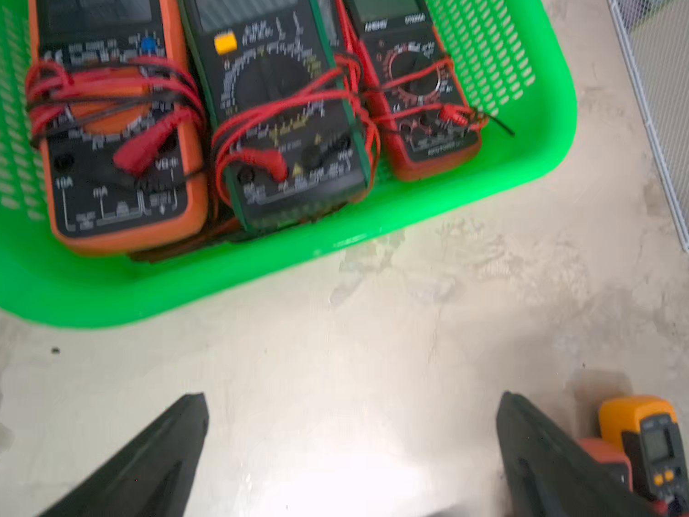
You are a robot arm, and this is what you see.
Question: Which object is closer to the gripper's fingertips in 3D space, the orange multimeter @ x=113, y=92 or the yellow multimeter @ x=637, y=419? Format: JSON
Answer: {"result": "orange multimeter"}

Question: in this photo, which way does the green basket @ x=3, y=183 have to slide to end up at the orange multimeter @ x=113, y=92: right or left? Format: JSON
Answer: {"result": "right"}

Question: To get to the green basket @ x=3, y=183, what vertical direction in the photo does the orange multimeter @ x=113, y=92 need to move in? Format: JSON
Answer: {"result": "down"}

Question: Camera-relative depth: does the green basket @ x=3, y=183 move closer or farther to get to the yellow multimeter @ x=637, y=419? Format: JSON
Answer: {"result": "farther"}

